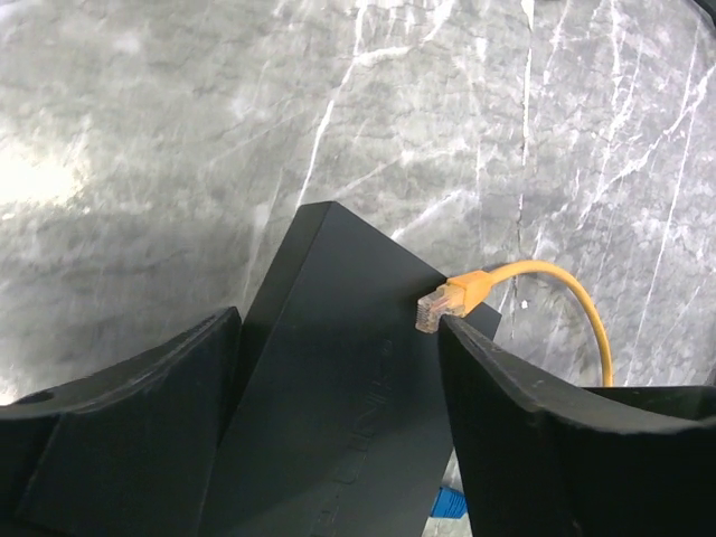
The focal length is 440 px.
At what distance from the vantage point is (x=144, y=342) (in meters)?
0.139

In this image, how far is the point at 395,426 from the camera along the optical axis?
0.533 feet

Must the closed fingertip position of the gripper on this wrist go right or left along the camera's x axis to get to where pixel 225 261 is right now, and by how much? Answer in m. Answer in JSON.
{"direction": "left", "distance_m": 0.039}

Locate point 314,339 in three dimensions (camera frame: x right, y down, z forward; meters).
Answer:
(-0.013, 0.021, 0.139)

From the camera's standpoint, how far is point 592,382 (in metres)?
0.289

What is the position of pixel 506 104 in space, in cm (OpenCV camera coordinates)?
(7.8, -8.7, 22.6)

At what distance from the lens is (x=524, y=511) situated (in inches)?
2.93

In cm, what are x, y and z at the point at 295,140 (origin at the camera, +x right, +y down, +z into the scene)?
(-2.3, -4.9, 16.3)

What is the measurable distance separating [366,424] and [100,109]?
13.2cm

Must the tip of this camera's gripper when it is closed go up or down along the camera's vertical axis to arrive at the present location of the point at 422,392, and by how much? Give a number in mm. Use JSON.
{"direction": "down", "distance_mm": 29}

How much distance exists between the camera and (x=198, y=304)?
5.79 inches

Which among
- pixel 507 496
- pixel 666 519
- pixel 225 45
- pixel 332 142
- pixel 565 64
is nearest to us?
pixel 666 519

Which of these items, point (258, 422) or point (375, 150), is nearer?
point (258, 422)

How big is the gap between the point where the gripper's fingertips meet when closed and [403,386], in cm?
3.7

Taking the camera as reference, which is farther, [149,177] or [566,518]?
[149,177]

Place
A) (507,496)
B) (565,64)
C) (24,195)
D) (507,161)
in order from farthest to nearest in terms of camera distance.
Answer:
1. (565,64)
2. (507,161)
3. (24,195)
4. (507,496)

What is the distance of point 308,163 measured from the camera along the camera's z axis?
166 mm

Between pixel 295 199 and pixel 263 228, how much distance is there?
17 millimetres

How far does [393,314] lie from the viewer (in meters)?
0.157

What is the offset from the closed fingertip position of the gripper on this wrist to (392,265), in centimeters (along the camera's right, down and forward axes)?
(1.9, -2.0, 0.6)

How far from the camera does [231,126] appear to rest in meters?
0.149

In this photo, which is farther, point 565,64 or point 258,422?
point 565,64

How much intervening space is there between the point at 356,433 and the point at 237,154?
10.5 cm

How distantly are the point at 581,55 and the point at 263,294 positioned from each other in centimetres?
24.4

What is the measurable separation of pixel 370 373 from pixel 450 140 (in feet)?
0.384

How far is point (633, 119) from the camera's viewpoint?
0.300 meters

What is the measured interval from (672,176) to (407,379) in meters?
0.309
